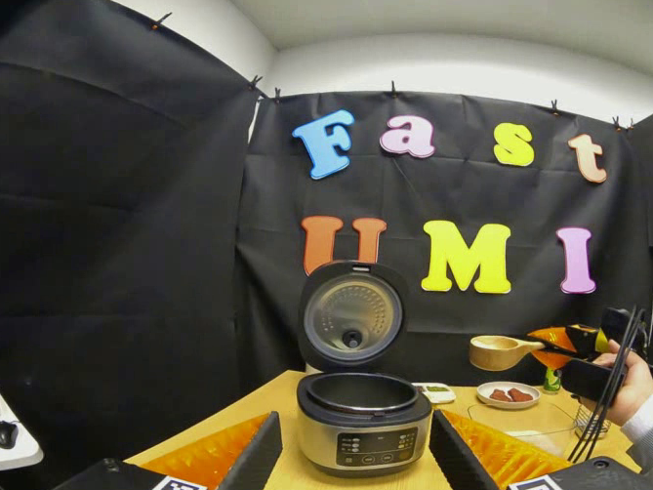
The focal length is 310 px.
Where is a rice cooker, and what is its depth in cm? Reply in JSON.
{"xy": [365, 411], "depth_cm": 41.6}
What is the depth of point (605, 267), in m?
0.958
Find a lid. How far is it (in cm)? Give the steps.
Position in the image: (352, 289)
Edge pixels: (300, 315), (403, 315)
Apparent span = 403 - 300 = 103 px
Actual span: about 20.0 cm
Depth = focal length * actual span / apparent span = 310 * 20.0 / 103 = 60.2 cm
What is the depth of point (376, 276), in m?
0.578
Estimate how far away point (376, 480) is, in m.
0.411
